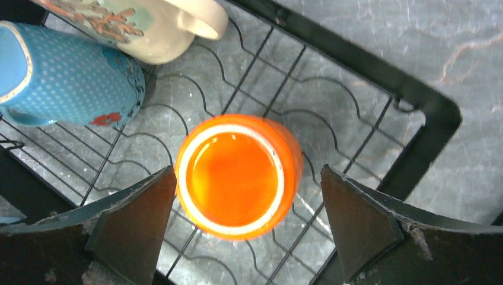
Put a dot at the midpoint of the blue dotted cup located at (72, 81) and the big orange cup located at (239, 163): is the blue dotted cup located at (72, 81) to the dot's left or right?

left

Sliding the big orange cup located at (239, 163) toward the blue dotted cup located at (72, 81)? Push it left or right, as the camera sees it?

left

